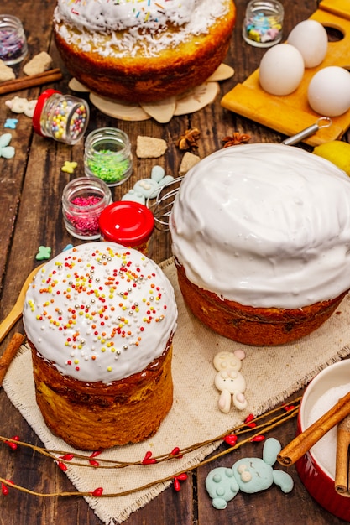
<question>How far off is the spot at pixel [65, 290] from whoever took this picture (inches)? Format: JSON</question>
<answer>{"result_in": 26.1}</answer>
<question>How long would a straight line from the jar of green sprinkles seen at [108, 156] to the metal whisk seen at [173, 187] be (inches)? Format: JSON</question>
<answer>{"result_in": 2.6}</answer>
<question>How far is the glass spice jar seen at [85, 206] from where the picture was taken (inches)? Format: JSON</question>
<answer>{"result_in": 32.3}</answer>
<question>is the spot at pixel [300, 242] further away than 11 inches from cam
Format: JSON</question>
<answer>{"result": true}</answer>
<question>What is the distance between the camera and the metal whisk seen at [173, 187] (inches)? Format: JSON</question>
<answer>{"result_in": 34.8}</answer>
